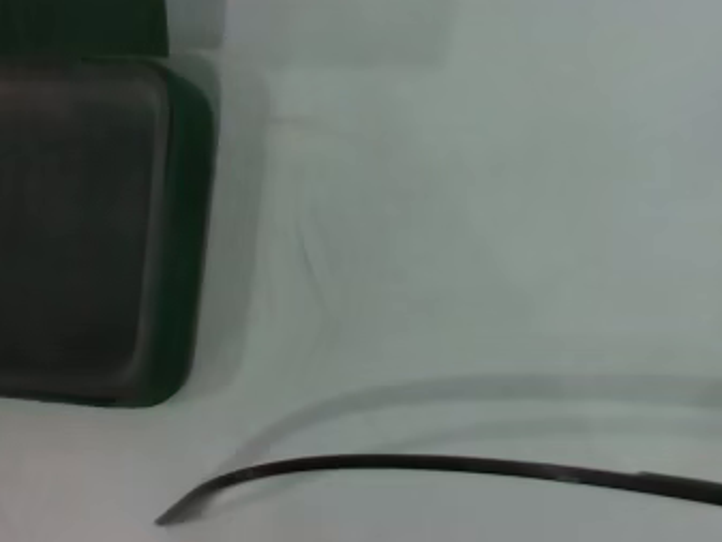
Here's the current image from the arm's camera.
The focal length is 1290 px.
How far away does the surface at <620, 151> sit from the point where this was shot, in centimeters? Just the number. 23.9
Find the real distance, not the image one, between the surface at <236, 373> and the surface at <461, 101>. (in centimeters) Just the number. 7.1
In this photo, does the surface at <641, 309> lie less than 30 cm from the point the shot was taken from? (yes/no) yes
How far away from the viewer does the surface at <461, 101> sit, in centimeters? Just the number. 25.1
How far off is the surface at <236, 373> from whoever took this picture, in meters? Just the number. 0.264
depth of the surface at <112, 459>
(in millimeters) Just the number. 273
